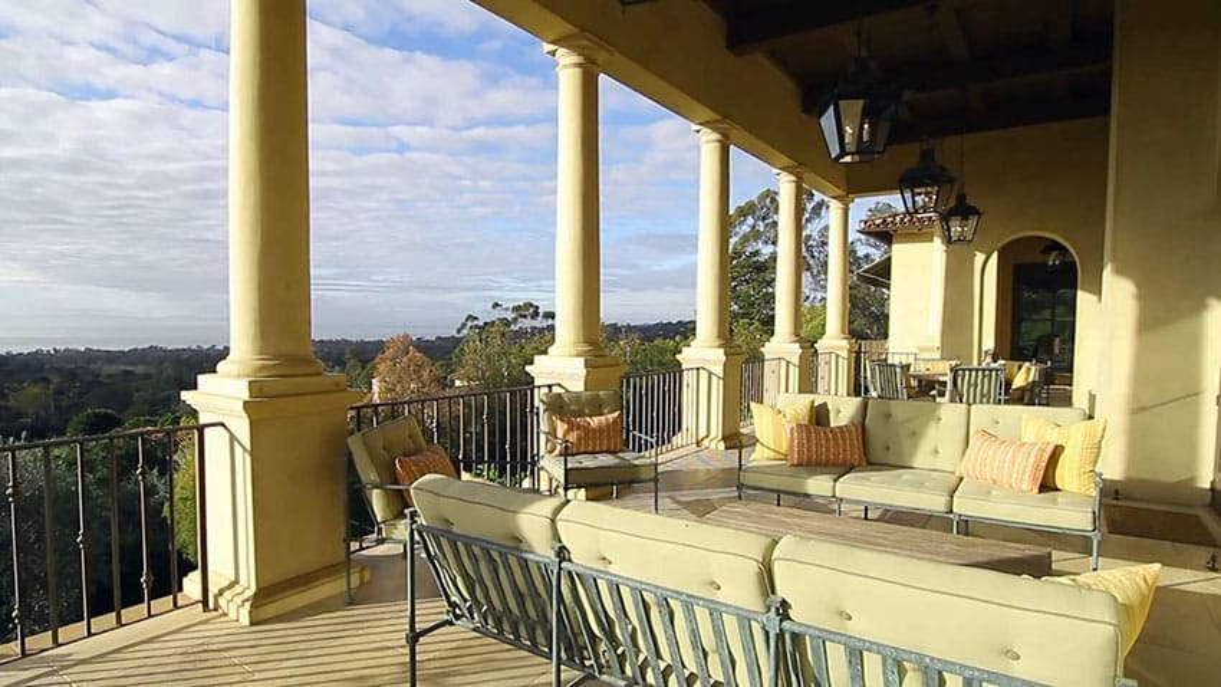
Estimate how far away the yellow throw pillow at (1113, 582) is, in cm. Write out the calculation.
Endpoints: (1043, 578), (1159, 578)
True size ≈ 26.9 cm
Apparent size = 1159 − 1043 = 116 px
Focal length ≈ 650 px
Depth = focal length × true size / apparent size = 650 × 26.9 / 116 = 150.7 cm
